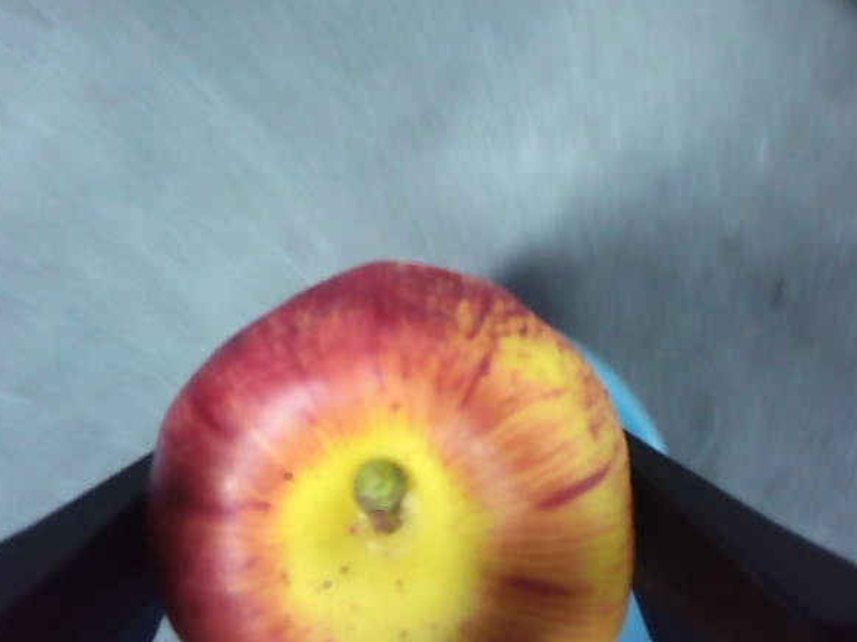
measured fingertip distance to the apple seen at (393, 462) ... 4 cm
